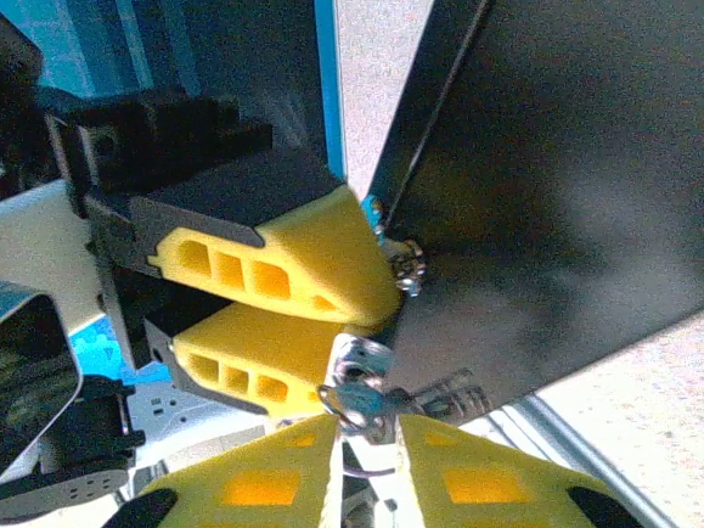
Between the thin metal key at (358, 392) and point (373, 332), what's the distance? ~1.6 cm
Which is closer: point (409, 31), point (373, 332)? Point (373, 332)
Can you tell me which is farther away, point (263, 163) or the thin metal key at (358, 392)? Point (263, 163)
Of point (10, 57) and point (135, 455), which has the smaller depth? Point (10, 57)
